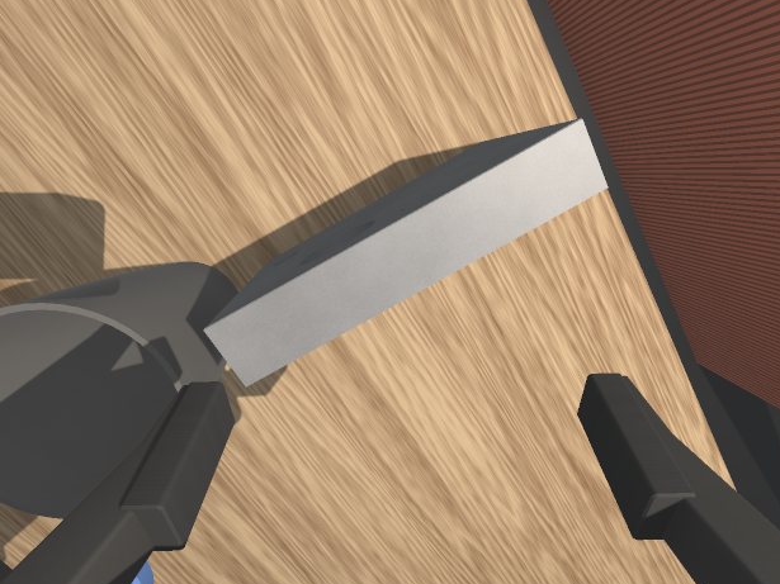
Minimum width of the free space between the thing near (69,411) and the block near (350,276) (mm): 17mm
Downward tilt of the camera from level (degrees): 74°
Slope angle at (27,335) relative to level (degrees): 85°
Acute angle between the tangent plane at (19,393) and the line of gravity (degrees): 4°
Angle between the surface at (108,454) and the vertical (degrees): 4°
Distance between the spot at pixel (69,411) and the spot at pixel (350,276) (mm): 178mm
